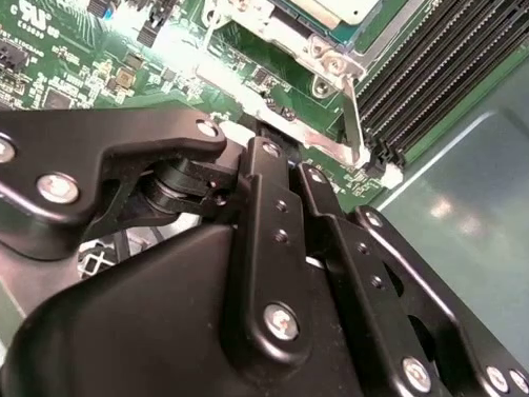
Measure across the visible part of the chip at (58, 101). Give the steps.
Actual size ≈ 1.2 cm
Opposite edges: (46, 98), (70, 105)
Apparent size = √((70 − 46)² + (105 − 98)²) = 25 px
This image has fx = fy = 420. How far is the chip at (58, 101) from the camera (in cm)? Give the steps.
Distance from the camera = focal length × actual size / apparent size = 420 × 1.2 / 25 = 20.2 cm
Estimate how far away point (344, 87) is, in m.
0.18
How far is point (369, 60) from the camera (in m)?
0.18
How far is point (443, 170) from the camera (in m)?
0.19
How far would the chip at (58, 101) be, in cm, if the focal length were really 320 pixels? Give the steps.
Distance from the camera = focal length × actual size / apparent size = 320 × 1.2 / 25 = 15.4 cm
